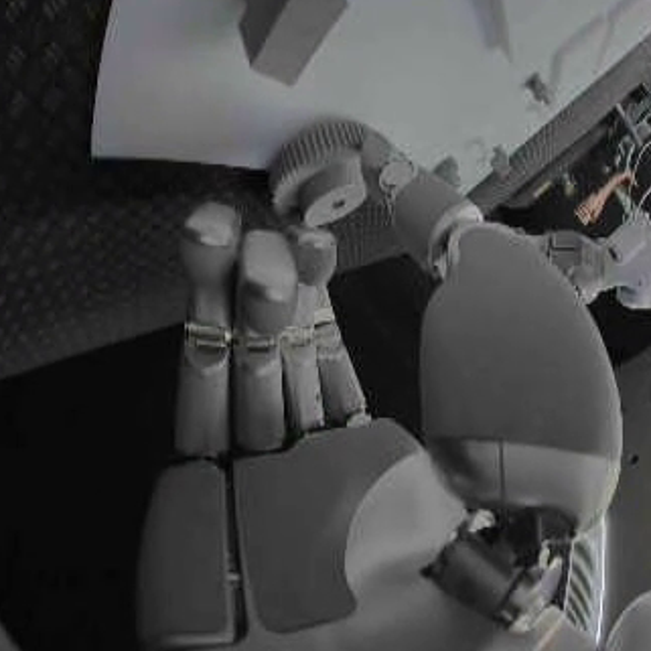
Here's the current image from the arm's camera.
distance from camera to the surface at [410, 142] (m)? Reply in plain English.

Along the camera's viewing axis, the surface at [410, 142] is 0.153 m out.

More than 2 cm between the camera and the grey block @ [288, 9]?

yes

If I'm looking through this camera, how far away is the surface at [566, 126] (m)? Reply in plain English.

The surface at [566, 126] lies at roughly 0.287 m from the camera.

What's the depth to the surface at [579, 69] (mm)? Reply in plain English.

The z-distance from the camera to the surface at [579, 69] is 122 mm.

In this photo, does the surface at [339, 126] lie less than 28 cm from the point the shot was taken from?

yes

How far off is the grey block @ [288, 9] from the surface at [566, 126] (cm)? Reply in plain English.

Between the surface at [566, 126] and the grey block @ [288, 9], the distance is 52.7 cm.

